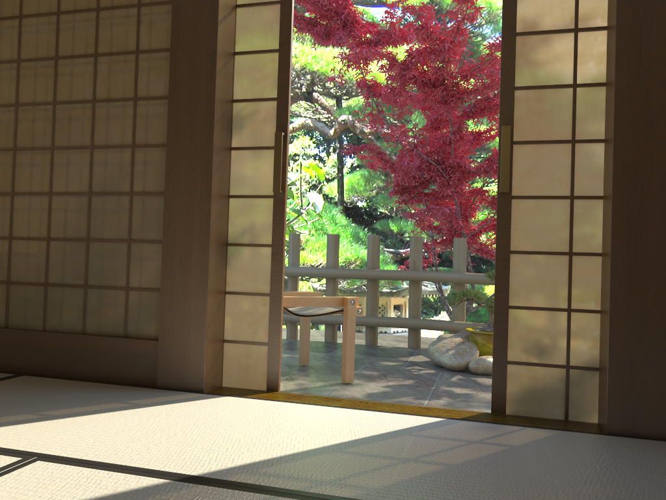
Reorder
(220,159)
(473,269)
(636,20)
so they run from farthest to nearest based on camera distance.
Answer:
(473,269) > (220,159) > (636,20)

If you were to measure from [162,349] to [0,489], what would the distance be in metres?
1.30

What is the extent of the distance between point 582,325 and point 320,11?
4761mm

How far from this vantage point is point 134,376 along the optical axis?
294 cm

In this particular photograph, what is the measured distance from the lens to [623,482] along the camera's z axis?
1778mm

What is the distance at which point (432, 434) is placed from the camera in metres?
2.21

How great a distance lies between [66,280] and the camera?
10.3 ft

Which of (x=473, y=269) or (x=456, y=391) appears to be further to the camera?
(x=473, y=269)

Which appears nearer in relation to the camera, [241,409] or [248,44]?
[241,409]

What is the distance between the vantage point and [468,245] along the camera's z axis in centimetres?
585

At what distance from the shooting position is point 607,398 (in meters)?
2.32

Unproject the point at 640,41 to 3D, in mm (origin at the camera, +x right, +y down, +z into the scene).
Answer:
(1239, -841, 2326)

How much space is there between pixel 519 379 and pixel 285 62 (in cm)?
191

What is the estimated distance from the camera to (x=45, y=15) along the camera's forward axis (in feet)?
10.5

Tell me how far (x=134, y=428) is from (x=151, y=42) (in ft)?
6.46

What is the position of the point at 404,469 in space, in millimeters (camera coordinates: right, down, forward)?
(225, 693, 1821)

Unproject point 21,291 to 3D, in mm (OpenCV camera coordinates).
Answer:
(-1727, 233, 3201)

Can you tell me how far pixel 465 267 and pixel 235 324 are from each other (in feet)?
9.28

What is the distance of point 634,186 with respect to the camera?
232cm

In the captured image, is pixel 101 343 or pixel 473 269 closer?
pixel 101 343

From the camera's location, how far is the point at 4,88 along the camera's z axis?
328 cm

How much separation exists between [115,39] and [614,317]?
280cm

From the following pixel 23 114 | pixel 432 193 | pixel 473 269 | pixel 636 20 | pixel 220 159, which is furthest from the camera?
pixel 473 269
